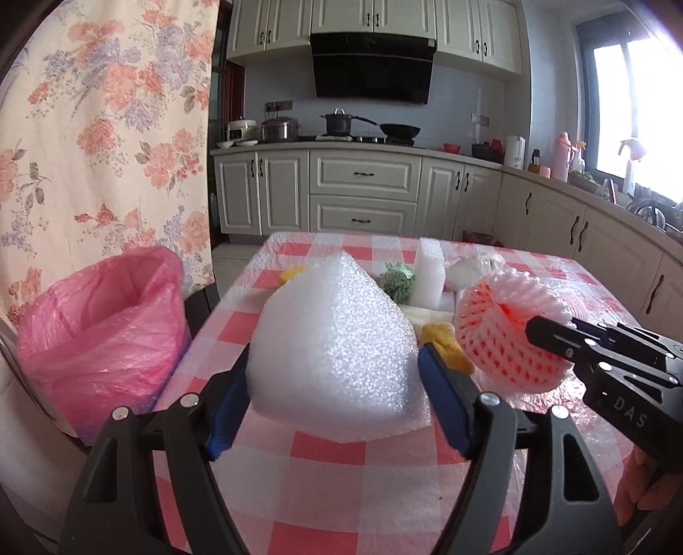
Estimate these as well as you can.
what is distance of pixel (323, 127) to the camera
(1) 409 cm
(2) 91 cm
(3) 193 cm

3

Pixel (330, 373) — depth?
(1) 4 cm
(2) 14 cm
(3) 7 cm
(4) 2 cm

3

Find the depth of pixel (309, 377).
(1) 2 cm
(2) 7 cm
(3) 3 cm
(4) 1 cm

2

